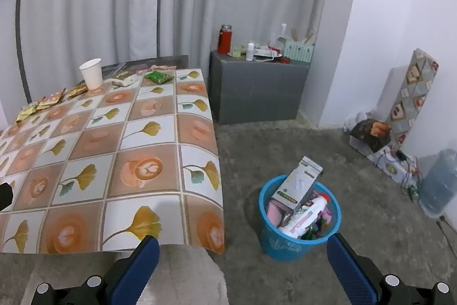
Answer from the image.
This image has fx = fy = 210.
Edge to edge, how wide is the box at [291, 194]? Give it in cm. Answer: 8.1 centimetres
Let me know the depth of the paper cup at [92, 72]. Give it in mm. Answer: 392 millimetres
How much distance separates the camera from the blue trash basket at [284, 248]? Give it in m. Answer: 0.563 metres
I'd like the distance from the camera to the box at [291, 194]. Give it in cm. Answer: 56.9 centimetres
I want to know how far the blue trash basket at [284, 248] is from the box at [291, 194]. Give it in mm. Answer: 155 millimetres
